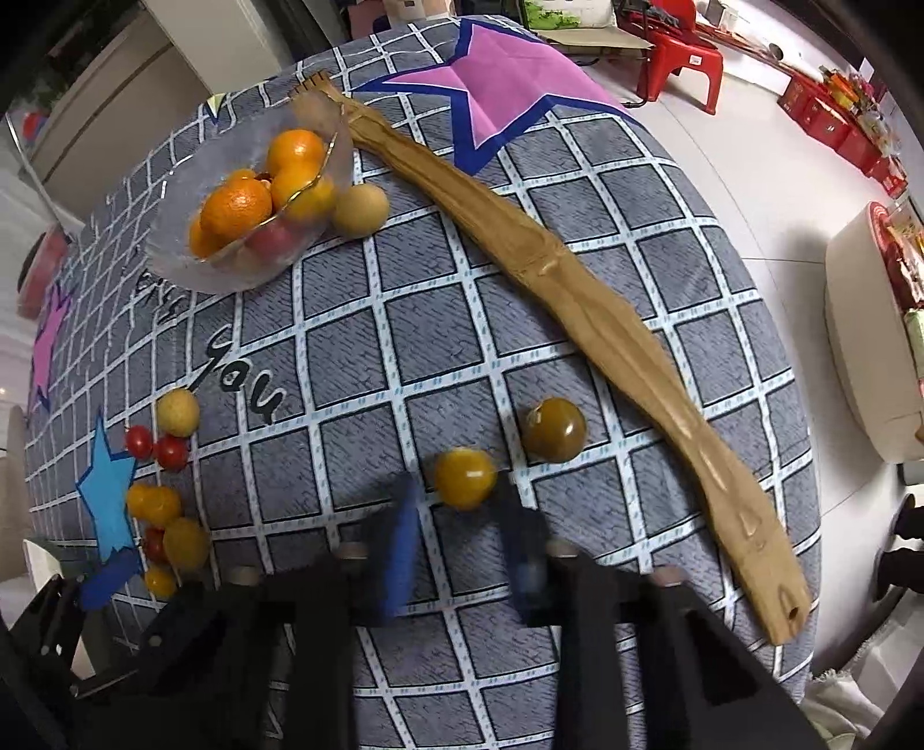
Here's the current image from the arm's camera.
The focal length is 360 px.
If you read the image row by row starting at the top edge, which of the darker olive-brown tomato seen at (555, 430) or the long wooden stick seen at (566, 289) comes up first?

the long wooden stick

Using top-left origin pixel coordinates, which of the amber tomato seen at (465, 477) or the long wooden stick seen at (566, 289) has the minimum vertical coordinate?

the long wooden stick

